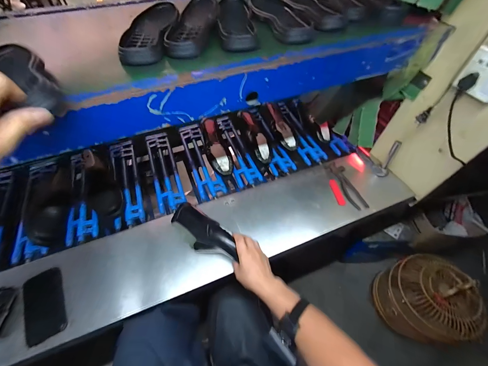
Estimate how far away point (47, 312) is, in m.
0.516
